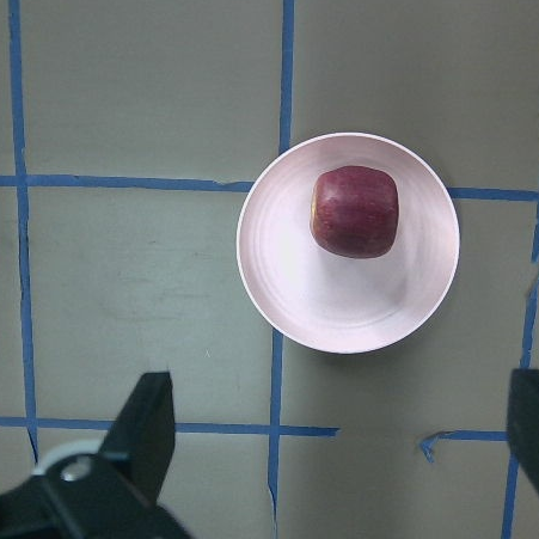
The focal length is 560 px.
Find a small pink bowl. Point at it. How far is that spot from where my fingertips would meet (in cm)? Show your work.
Where the fingertips would meet: pixel (339, 385), depth: about 15.9 cm
Small pink bowl: pixel (338, 305), depth: about 52.2 cm
Forward = object depth - fingertip depth = 52.2 - 15.9 = 36.3 cm
Right of the fingertips: about 2.6 cm
Down from the fingertips: about 1.3 cm
Straight-line distance = sqrt(forward^2 + right^2 + down^2) = sqrt(36.3^2 + 2.6^2 + 1.3^2) = 36.4 cm
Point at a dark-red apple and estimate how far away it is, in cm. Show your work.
Pixel: (354, 207)
Edge pixels: (354, 166), (354, 257)
Size in pixels = 257 - 166 = 91 px
Real size: about 7.3 cm
Depth = focal length * real size / size in pixels = 560 * 7.3 / 91 = 44.9 cm
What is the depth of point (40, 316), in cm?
52.9
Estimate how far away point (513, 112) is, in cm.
50.1
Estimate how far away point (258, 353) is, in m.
0.54
